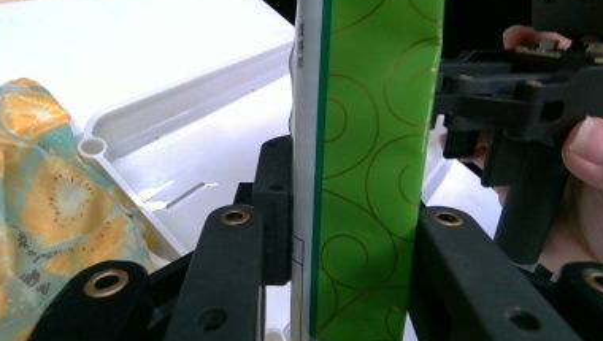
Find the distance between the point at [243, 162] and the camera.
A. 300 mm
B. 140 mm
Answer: A
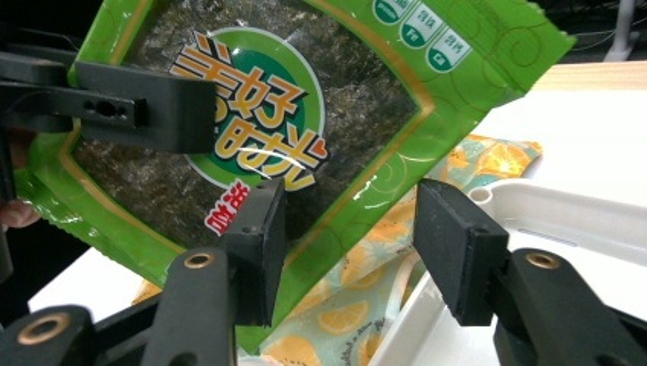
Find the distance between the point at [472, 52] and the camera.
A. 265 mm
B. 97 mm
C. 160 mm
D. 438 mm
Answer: B
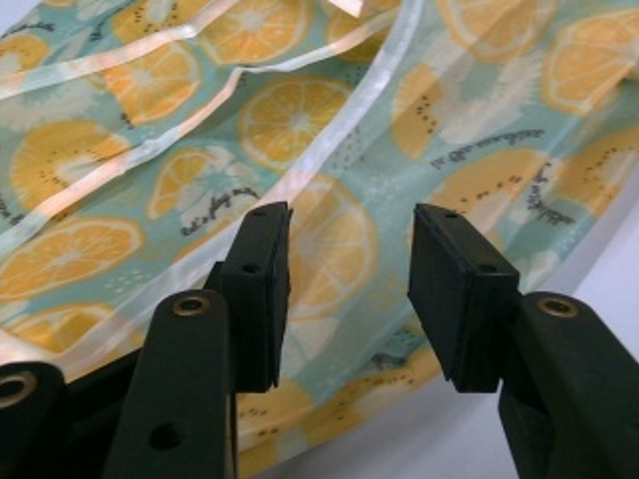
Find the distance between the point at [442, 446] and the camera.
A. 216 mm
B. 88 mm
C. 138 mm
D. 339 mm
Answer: C
